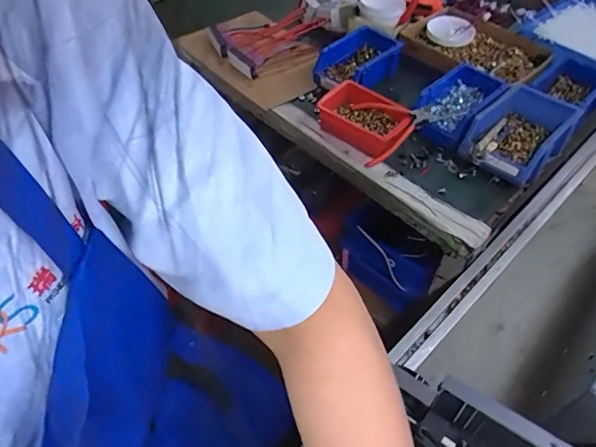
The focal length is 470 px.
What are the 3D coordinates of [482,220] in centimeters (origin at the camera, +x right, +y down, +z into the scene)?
(28.1, -0.4, 70.3)

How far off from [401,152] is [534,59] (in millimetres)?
349

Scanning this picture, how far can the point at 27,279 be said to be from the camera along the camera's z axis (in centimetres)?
20.1

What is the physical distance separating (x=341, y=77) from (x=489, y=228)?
0.419 meters

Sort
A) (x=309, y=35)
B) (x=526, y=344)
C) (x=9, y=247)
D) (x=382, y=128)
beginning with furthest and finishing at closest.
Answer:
(x=309, y=35), (x=382, y=128), (x=526, y=344), (x=9, y=247)

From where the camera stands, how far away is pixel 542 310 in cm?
64.8

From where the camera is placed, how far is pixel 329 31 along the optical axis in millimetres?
1025

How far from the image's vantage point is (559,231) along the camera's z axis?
0.722 m

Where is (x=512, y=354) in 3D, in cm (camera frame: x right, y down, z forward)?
(28.4, 17.3, 61.0)

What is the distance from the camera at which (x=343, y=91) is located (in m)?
0.857

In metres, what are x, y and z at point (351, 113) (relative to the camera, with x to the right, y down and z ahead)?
(0.098, -0.200, 0.846)

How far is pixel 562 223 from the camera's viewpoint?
727 mm

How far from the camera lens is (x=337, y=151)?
826 mm

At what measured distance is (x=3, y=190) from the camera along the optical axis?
0.607 ft

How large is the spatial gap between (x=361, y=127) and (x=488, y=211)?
25.2 centimetres

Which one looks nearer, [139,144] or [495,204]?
[139,144]

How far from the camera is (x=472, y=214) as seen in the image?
2.325ft

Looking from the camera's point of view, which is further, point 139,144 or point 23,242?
point 139,144

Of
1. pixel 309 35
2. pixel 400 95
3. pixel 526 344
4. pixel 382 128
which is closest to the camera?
pixel 526 344

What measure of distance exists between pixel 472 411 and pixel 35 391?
0.320m

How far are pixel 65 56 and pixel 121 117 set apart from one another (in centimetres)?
3.2

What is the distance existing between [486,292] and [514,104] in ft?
1.154

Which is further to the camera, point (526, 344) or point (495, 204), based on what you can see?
point (495, 204)
